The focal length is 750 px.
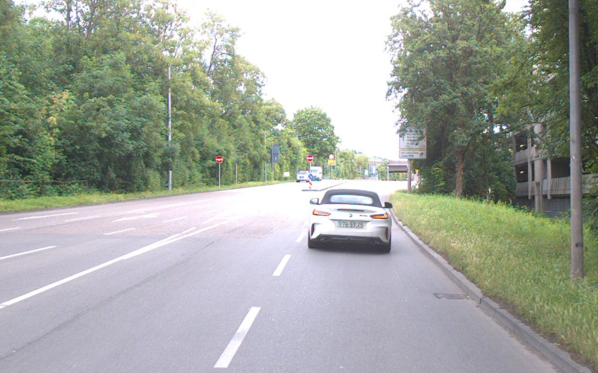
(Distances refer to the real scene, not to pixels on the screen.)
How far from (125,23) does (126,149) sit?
386 inches

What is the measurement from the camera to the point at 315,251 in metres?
16.2

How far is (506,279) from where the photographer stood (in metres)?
9.77

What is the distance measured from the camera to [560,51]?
51.8 feet

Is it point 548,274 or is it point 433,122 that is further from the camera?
point 433,122

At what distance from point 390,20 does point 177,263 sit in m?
34.6

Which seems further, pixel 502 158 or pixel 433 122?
pixel 502 158

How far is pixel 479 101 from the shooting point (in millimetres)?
44162

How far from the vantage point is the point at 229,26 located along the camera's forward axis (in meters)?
75.2

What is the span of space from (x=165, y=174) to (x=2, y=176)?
72.3 ft

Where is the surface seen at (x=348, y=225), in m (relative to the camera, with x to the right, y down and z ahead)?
(1.05, 0.79, 15.76)

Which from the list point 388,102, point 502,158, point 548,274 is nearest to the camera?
point 548,274

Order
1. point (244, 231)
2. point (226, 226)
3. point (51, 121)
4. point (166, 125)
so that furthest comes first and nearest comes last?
point (166, 125)
point (51, 121)
point (226, 226)
point (244, 231)

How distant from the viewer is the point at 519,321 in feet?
26.6

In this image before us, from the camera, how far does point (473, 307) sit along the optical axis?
31.7ft

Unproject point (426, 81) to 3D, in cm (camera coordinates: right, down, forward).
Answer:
(753, -590, 4414)

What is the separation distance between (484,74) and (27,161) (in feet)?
93.3

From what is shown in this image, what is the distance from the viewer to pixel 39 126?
110 ft

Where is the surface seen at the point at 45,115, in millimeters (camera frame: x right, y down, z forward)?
(-11976, -3221, 36596)

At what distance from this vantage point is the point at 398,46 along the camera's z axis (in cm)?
5468

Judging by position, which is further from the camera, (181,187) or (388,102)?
(181,187)

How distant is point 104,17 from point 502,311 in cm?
3838

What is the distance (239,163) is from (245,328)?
2816 inches
